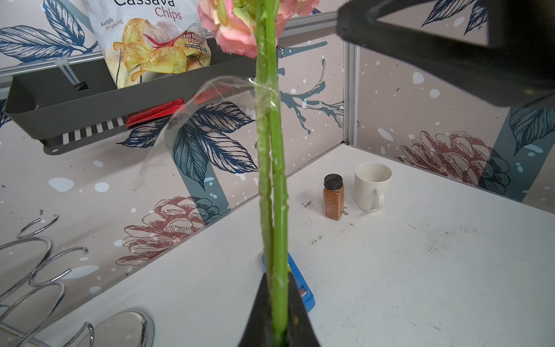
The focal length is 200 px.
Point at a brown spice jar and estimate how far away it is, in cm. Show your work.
Pixel: (333, 197)
Edge pixels: (333, 173), (333, 219)
Apparent span = 219 - 173 = 46 px
Actual span ≈ 11.4 cm
Distance from the camera = focal length × actual span / apparent span = 200 × 11.4 / 46 = 49.6 cm
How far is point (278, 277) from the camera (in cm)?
6.6
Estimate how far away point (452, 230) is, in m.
0.424
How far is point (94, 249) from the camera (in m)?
0.456
